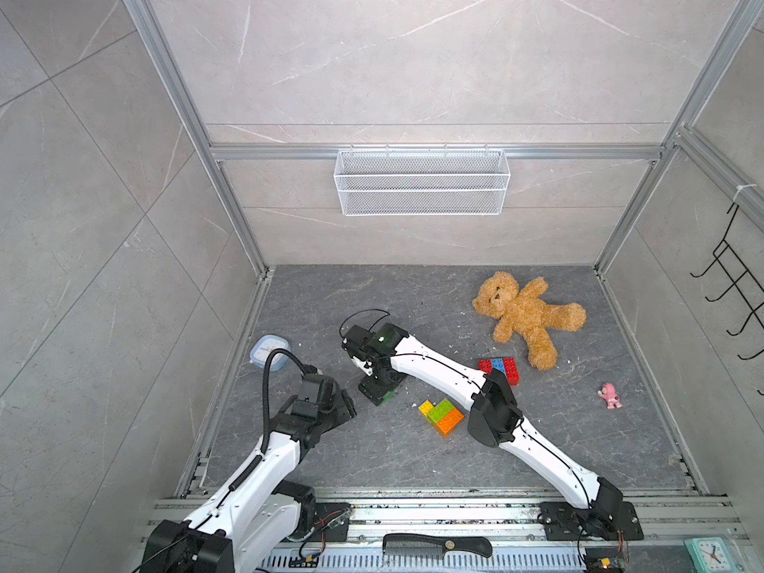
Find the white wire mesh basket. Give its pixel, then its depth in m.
(470, 186), 0.900 m
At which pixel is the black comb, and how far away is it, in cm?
(395, 542), 72.7 cm
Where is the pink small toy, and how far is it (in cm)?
(607, 391), 91.9 cm
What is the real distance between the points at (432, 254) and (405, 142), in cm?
40.0
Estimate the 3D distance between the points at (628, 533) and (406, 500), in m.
0.46
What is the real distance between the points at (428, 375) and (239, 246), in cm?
81.0
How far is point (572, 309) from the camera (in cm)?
92.5
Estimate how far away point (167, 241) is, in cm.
79.8
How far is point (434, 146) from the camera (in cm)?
91.7
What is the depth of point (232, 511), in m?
0.45
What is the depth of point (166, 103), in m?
0.81
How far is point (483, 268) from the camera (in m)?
1.23
